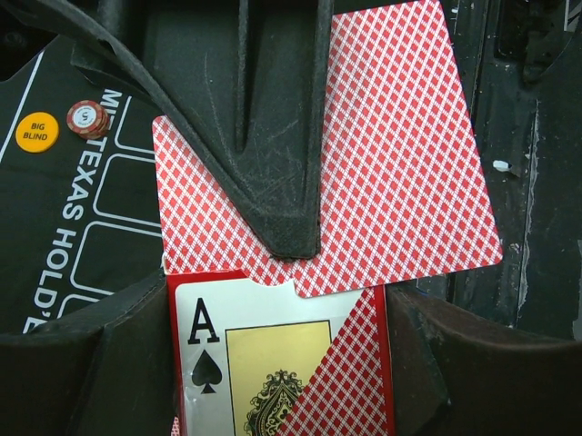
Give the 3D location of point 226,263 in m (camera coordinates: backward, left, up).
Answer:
(-0.106, 0.017, -0.013)

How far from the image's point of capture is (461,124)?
10.7cm

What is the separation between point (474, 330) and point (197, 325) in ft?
0.195

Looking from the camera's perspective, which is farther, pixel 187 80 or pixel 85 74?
pixel 85 74

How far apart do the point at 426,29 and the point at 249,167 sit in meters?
0.072

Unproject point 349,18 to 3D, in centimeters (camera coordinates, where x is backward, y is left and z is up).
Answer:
(-11.5, -2.1, 6.6)

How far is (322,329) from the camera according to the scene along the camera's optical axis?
76 millimetres

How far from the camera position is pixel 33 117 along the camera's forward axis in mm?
407

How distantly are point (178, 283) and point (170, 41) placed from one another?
74 millimetres

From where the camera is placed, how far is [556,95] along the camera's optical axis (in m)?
0.392

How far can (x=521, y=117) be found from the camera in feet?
1.278

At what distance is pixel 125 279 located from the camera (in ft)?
1.201

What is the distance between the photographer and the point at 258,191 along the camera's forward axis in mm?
104

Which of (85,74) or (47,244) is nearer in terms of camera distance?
(85,74)

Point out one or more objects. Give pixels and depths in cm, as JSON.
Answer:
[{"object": "red card box", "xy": [272, 362], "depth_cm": 9.9}, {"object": "red chip", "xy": [88, 118], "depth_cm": 38.9}]

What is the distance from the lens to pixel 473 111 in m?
0.395

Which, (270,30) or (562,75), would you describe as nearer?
(270,30)

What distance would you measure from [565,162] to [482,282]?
16.1 centimetres
